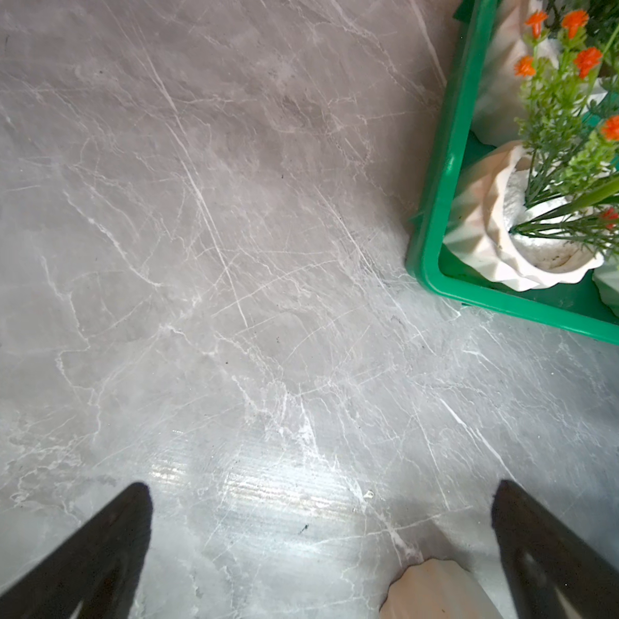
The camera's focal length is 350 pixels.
fingertip-to-white pot seen at (521,263) distance ... 167 millimetres
